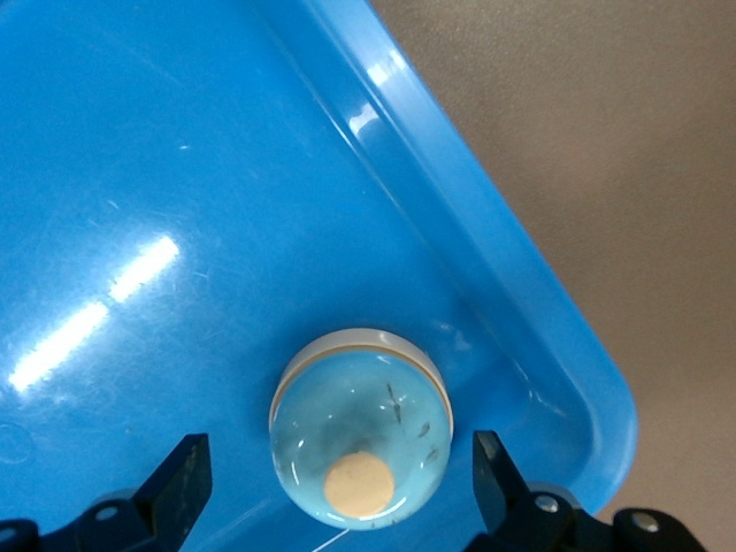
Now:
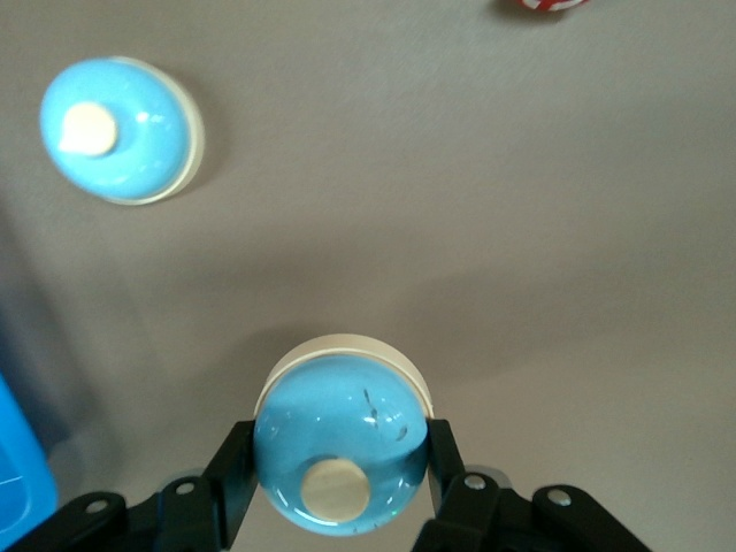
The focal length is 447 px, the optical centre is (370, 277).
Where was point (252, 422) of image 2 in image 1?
on the gripper
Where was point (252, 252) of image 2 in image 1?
out of view
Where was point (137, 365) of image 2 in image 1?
[651, 191]
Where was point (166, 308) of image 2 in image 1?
[684, 78]
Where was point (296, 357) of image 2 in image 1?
moved
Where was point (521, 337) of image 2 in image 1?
out of view
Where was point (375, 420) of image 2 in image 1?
moved
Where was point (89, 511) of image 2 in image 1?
on the gripper
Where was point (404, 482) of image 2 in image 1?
moved
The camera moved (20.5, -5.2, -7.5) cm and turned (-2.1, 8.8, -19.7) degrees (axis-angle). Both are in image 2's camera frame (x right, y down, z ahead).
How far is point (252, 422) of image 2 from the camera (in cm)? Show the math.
Same point in image 1: it moves with the camera, so can't triangulate
Depth by eye ≈ 15.5 cm
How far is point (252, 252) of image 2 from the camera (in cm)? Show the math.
Same point in image 1: out of view, so can't triangulate
Depth by eye ≈ 22.9 cm
